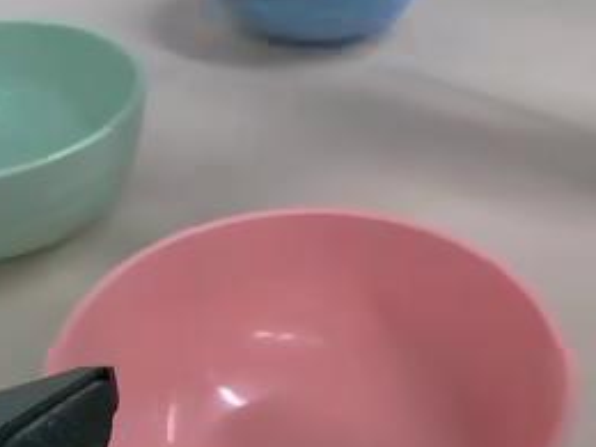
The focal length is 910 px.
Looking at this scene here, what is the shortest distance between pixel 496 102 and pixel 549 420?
251mm

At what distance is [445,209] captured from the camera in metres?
0.368

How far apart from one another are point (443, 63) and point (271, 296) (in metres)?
0.229

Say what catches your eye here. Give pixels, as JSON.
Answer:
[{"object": "blue bowl", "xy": [328, 10]}]

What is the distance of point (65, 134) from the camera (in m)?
0.401

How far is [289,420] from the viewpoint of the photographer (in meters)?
0.270

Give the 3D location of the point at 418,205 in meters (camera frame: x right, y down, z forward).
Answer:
(0.050, -0.007, 0.372)

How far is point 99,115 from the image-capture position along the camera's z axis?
0.391 metres

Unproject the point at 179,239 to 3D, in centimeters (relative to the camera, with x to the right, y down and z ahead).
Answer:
(-3.6, 0.5, 28.1)

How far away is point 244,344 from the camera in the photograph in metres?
0.287

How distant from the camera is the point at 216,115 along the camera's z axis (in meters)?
0.436

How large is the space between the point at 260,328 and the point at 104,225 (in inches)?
3.90

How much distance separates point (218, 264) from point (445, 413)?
3.36 inches

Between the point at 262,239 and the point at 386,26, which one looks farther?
the point at 386,26

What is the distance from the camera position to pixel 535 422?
229mm

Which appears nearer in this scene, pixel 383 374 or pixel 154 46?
pixel 383 374

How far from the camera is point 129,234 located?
1.164 ft

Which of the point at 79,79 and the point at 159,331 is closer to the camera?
the point at 159,331
